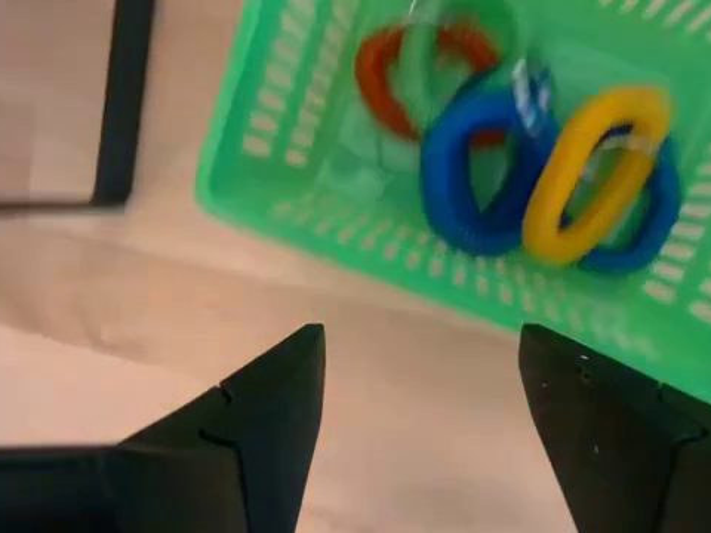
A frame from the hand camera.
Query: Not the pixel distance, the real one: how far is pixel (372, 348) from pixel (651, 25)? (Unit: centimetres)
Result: approx 14.8 centimetres
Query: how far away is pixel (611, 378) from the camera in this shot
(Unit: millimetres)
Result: I'd estimate 76 millimetres.
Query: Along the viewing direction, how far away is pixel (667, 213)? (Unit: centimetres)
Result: Estimated at 15.5 centimetres.
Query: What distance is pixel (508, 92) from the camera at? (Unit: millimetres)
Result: The camera is 131 millimetres from pixel (508, 92).
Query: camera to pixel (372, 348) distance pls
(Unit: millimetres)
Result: 191 millimetres from the camera.
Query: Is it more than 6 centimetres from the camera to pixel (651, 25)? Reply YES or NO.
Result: YES.
